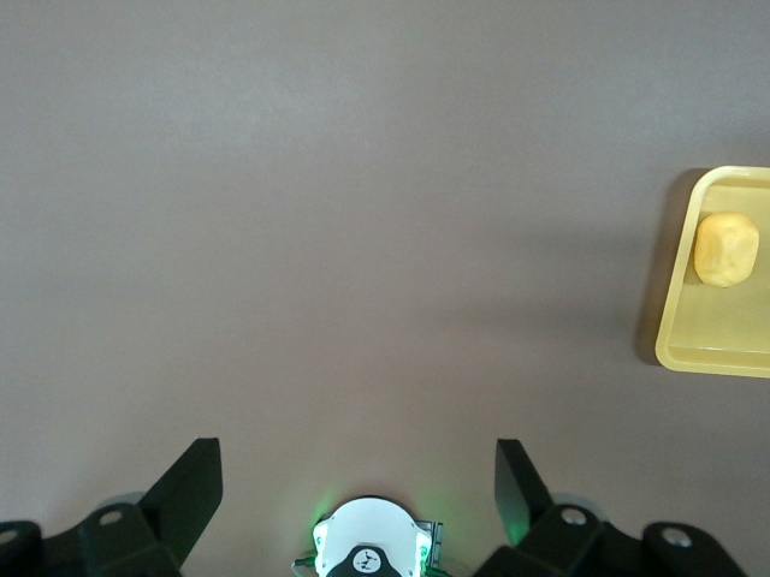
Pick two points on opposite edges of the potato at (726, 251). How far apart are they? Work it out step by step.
Real size ~ 8.8 cm
Opposite edges: (726, 213), (726, 286)
Size in pixels = 286 - 213 = 73 px
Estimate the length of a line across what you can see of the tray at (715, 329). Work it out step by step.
Real size ~ 26.3 cm
Opposite edges: (712, 170), (712, 373)
Size in pixels = 373 - 170 = 203 px
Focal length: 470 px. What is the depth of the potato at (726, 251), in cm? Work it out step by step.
Distance = focal length * real size / size in pixels = 470 * 8.8 / 73 = 56.7 cm
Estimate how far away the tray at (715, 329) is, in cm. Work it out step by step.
Distance = focal length * real size / size in pixels = 470 * 26.3 / 203 = 60.9 cm
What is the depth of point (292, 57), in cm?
55.8
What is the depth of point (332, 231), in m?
0.614
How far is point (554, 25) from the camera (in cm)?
52.8
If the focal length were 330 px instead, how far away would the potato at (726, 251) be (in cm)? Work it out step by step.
Distance = focal length * real size / size in pixels = 330 * 8.8 / 73 = 39.8 cm
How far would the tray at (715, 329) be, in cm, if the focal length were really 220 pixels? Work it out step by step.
Distance = focal length * real size / size in pixels = 220 * 26.3 / 203 = 28.5 cm
